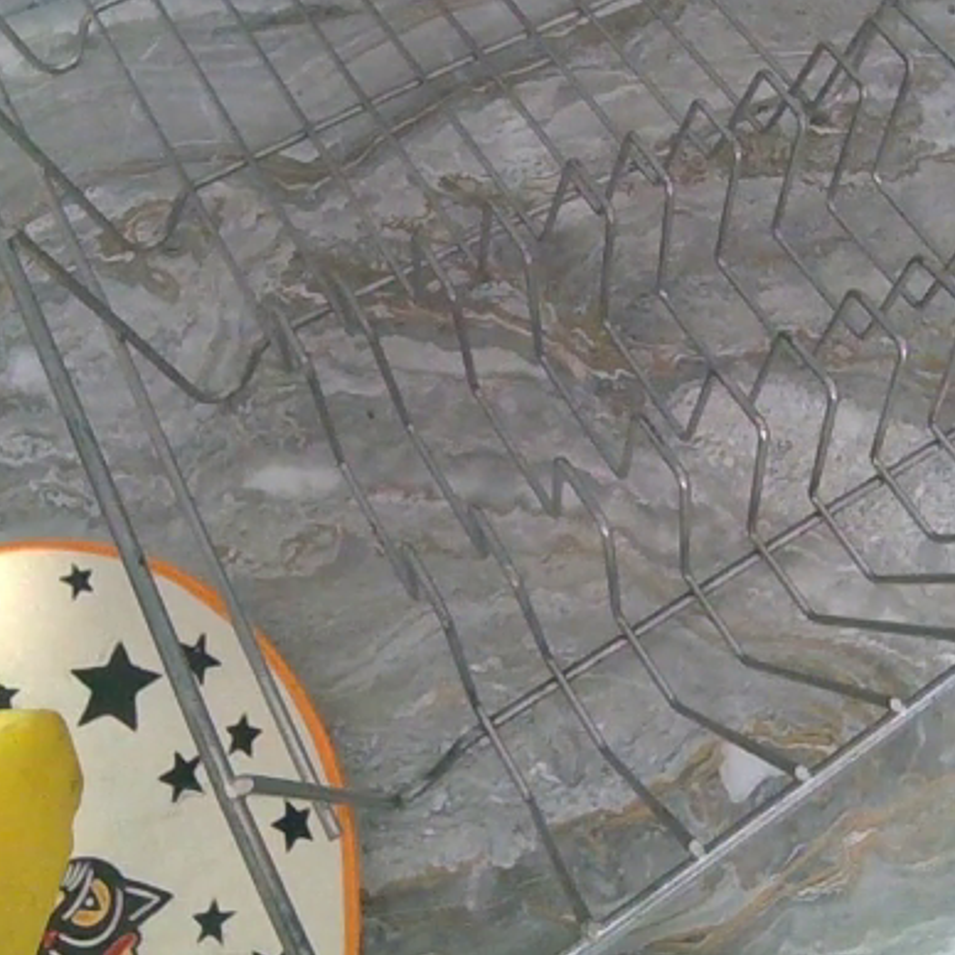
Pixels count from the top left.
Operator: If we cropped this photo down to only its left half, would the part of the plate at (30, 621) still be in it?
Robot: yes
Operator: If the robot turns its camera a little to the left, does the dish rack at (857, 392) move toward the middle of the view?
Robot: no
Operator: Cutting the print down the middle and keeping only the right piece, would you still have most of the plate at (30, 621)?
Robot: no
